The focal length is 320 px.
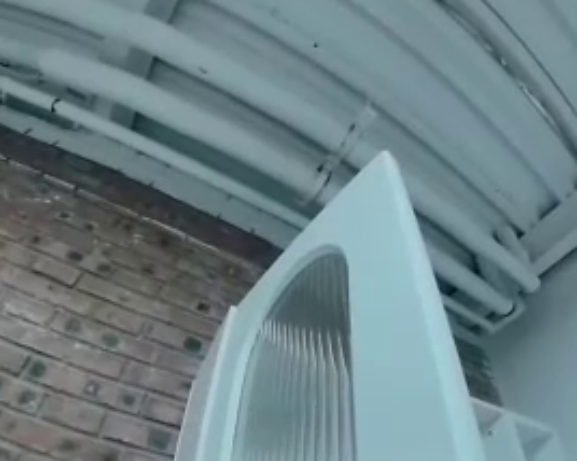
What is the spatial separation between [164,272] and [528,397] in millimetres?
1494

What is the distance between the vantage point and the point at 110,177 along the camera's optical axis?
1.083 meters

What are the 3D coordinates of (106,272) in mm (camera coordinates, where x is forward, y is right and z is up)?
(808, -450, -81)

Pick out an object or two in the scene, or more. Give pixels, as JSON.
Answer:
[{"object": "door", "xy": [347, 373]}]

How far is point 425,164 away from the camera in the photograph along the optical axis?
1.360 metres

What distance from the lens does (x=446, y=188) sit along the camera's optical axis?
1395mm

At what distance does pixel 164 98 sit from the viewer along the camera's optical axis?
95.9 cm

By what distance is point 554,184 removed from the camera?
126.6 cm

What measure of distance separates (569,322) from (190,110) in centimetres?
163.6

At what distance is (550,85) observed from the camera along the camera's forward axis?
104.6 cm

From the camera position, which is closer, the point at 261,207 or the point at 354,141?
the point at 354,141

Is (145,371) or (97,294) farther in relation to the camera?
(97,294)

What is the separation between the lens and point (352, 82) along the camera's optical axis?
48.60 inches

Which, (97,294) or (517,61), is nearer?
(97,294)

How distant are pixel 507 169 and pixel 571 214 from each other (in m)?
0.394

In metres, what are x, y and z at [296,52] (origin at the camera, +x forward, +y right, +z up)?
(1.223, 0.002, 0.649)

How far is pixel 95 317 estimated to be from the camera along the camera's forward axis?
70.4cm

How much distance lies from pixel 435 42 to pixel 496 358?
56.64 inches
